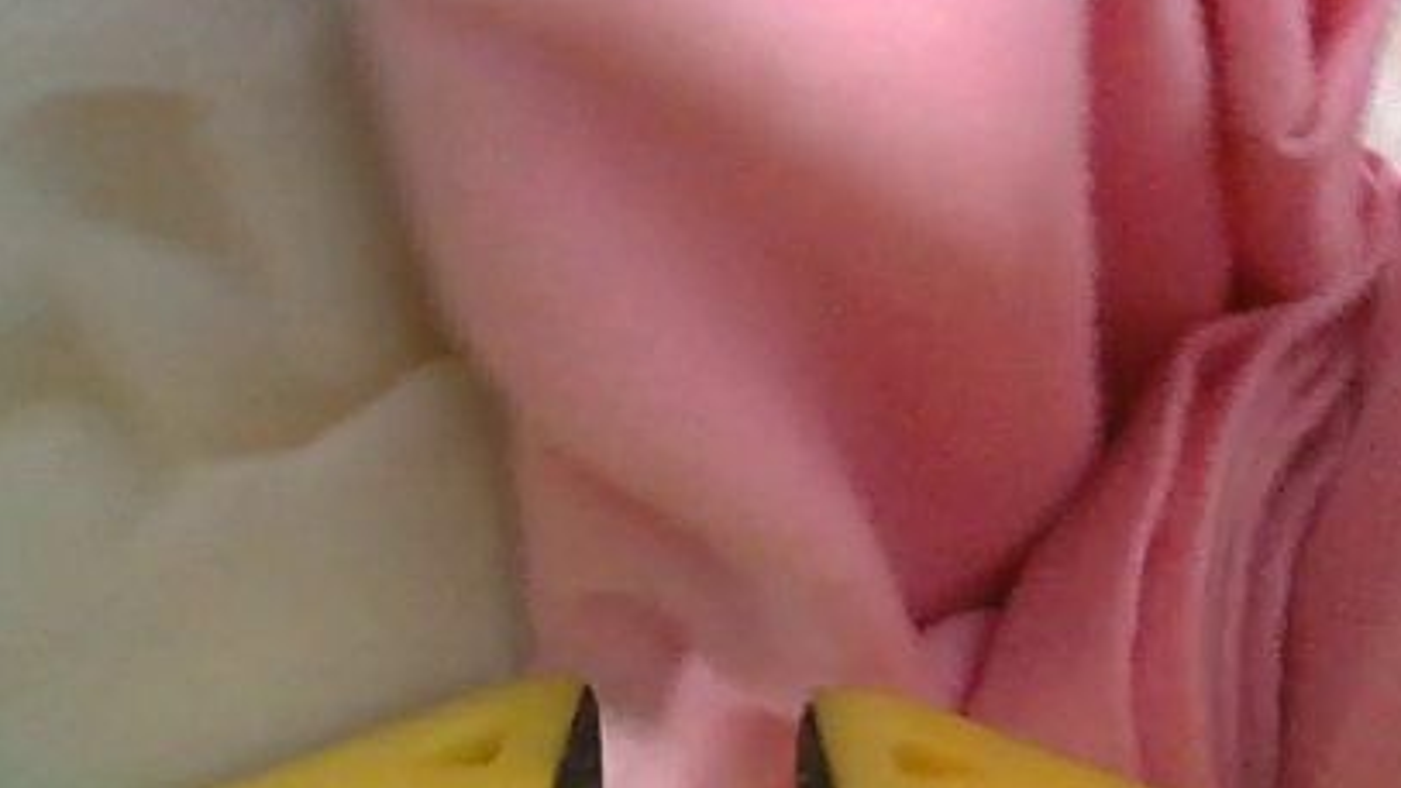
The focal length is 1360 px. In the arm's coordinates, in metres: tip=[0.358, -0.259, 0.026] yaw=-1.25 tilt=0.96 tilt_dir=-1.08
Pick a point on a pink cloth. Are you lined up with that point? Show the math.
Pink cloth: pixel (814, 108)
Where the gripper would land if lowered straight down: (619, 713)
Error right in the picture ≈ 0.007 m
Error up in the picture ≈ 0.045 m
Picture right, in the arm's axes = (cos(yaw), sin(yaw)) = (cos(-1.25), sin(-1.25)) = (0.315, -0.949)
Picture up, in the arm's axes = (-sin(yaw), cos(yaw)) = (0.949, 0.315)
Move = error right × picture right + error up × picture up = 0.007 × (0.315, -0.949) + 0.045 × (0.949, 0.315) = (0.045, 0.008) m
Target = tip + move = (0.358, -0.259) + (0.045, 0.008) = (0.403, -0.251) m
Length of the move = √(0.045² + 0.008²) = 0.046 m
Lined up (within 0.02 m)? 0.046 ≥ 0.02, so no
